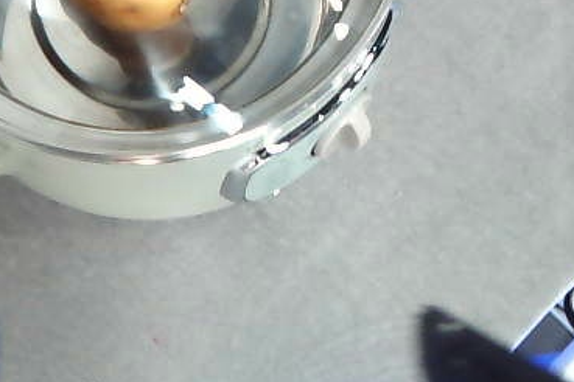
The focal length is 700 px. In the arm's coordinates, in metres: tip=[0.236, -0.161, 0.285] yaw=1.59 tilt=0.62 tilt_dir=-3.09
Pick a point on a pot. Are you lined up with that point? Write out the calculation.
Pot: at (147, 180)
Going straight down, the gripper lands at: (218, 364)
Error right in the picture: about -0.031 m
Error up in the picture: about 0.078 m
Picture right, in the arm's axes = (cos(yaw), sin(yaw)) = (cos(1.59), sin(1.59)) = (-0.019, 1.000)
Picture up, in the arm's axes = (-sin(yaw), cos(yaw)) = (-1.000, -0.019)
Move = error right * picture right + error up * picture up = -0.031 * (-0.019, 1.000) + 0.078 * (-1.000, -0.019) = (-0.077, -0.032) m
Goal = tip + move = (0.236, -0.161) + (-0.077, -0.032) = (0.159, -0.193) m
Length of the move = sqrt((-0.077)^2 + (-0.032)^2) = 0.083 m
Lined up (within 0.02 m)? 0.083 >= 0.02, so no
